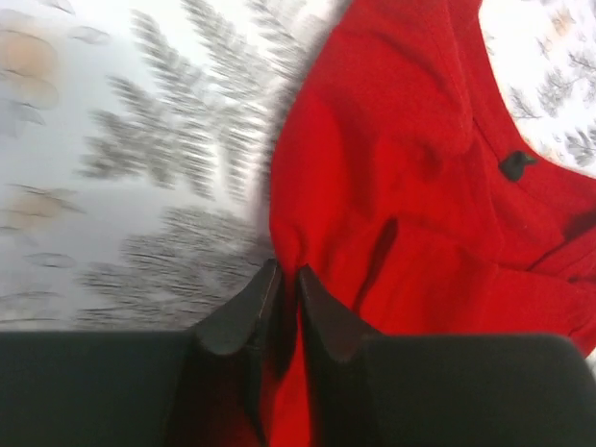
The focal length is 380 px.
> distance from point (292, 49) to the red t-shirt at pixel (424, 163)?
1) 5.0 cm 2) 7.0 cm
2)
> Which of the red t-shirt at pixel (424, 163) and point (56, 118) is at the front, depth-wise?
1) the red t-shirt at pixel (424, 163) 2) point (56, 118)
2)
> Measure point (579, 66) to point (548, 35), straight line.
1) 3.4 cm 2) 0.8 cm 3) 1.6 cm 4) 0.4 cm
1)
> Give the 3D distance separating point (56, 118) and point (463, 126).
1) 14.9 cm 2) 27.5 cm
1)
